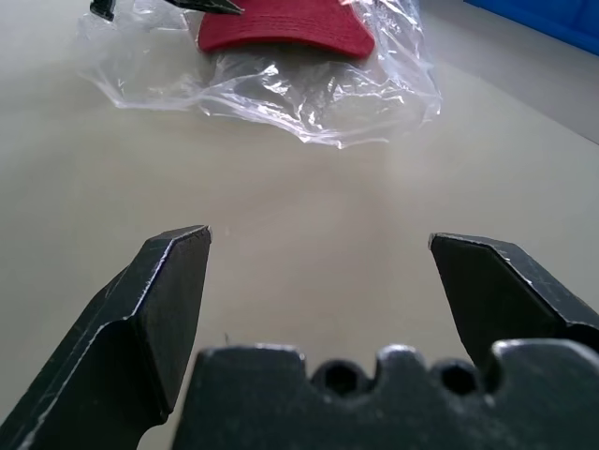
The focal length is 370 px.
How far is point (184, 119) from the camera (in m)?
0.240
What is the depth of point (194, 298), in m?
0.085
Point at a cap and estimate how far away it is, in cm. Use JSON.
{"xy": [280, 27], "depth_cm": 26.2}
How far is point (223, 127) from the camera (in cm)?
23.0
